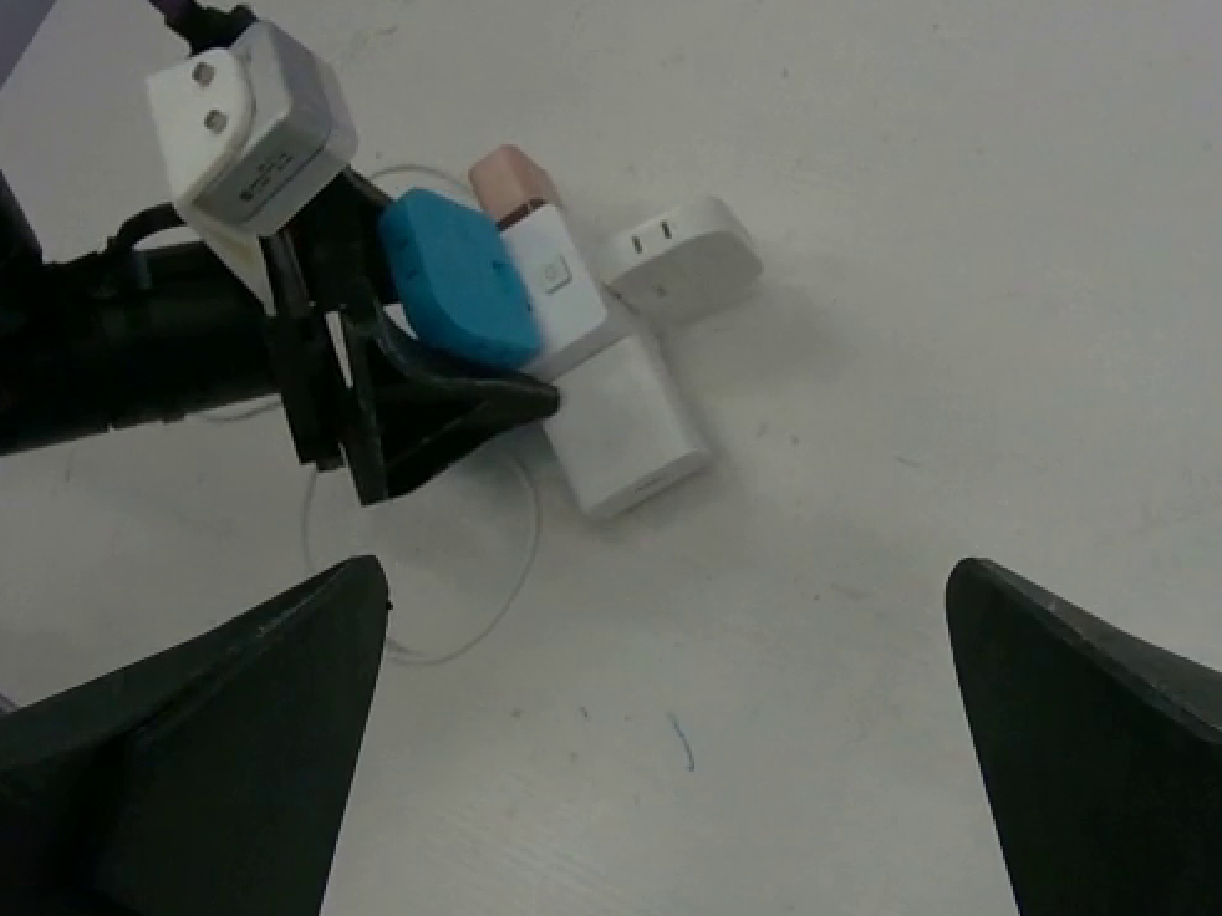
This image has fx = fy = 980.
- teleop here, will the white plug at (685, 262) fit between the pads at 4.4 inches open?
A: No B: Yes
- B: Yes
